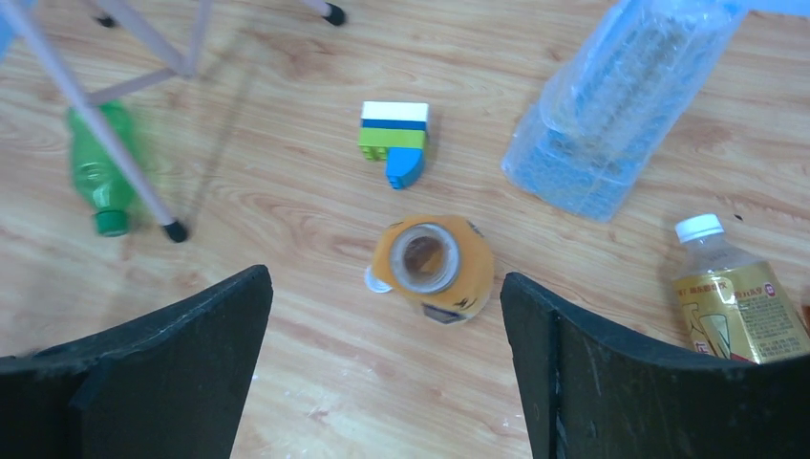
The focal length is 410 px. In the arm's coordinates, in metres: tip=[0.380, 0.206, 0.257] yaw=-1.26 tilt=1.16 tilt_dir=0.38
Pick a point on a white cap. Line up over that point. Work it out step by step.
White cap: at (698, 227)
Going straight down, the gripper lands at: (402, 290)
Error right in the image: about 0.212 m
Error up in the image: about 0.063 m
Image right, in the arm's axes = (cos(yaw), sin(yaw)) = (cos(-1.26), sin(-1.26)) = (0.306, -0.952)
Image up, in the arm's axes = (-sin(yaw), cos(yaw)) = (0.952, 0.306)
Move = error right * image right + error up * image up = 0.212 * (0.306, -0.952) + 0.063 * (0.952, 0.306) = (0.125, -0.183) m
Target = tip + move = (0.380, 0.206) + (0.125, -0.183) = (0.505, 0.023) m
Distance to move = sqrt(0.125^2 + (-0.183)^2) = 0.222 m
Lined up before moving (within 0.02 m)? 0.222 >= 0.02, so no
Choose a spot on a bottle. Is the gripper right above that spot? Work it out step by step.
Bottle: at (743, 322)
Going straight down, the gripper lands at: (402, 290)
Error right in the image: about 0.218 m
Error up in the image: about -0.011 m
Image right, in the arm's axes = (cos(yaw), sin(yaw)) = (cos(-1.26), sin(-1.26)) = (0.306, -0.952)
Image up, in the arm's axes = (-sin(yaw), cos(yaw)) = (0.952, 0.306)
Move = error right * image right + error up * image up = 0.218 * (0.306, -0.952) + (-0.011) * (0.952, 0.306) = (0.056, -0.211) m
Target = tip + move = (0.380, 0.206) + (0.056, -0.211) = (0.436, -0.005) m
Distance to move = sqrt(0.056^2 + (-0.211)^2) = 0.218 m
Lined up (within 0.02 m)? 0.218 >= 0.02, so no
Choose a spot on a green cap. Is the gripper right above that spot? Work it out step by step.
Green cap: at (111, 219)
Going straight down, the gripper lands at: (402, 290)
Error right in the image: about -0.328 m
Error up in the image: about 0.098 m
Image right, in the arm's axes = (cos(yaw), sin(yaw)) = (cos(-1.26), sin(-1.26)) = (0.306, -0.952)
Image up, in the arm's axes = (-sin(yaw), cos(yaw)) = (0.952, 0.306)
Move = error right * image right + error up * image up = -0.328 * (0.306, -0.952) + 0.098 * (0.952, 0.306) = (-0.007, 0.342) m
Target = tip + move = (0.380, 0.206) + (-0.007, 0.342) = (0.373, 0.548) m
Distance to move = sqrt((-0.007)^2 + 0.342^2) = 0.342 m
Lined up (within 0.02 m)? 0.342 >= 0.02, so no
